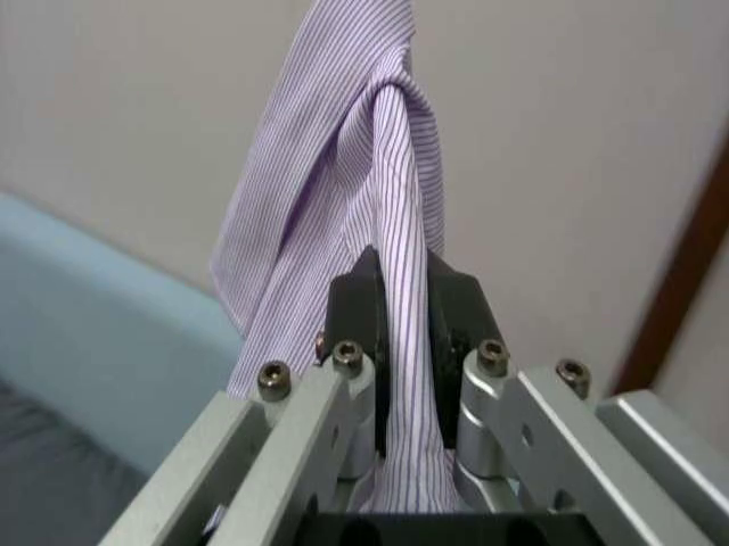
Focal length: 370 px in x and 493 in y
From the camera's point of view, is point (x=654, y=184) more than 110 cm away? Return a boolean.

false

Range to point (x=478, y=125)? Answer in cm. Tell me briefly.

Close to 60.8 cm.

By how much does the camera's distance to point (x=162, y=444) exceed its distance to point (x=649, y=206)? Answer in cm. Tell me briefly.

33.9 cm farther.

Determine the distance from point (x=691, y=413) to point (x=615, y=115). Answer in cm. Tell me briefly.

Approximately 38.0 cm.

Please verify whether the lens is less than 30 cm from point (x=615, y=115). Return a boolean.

false

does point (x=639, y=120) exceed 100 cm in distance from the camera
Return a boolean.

false

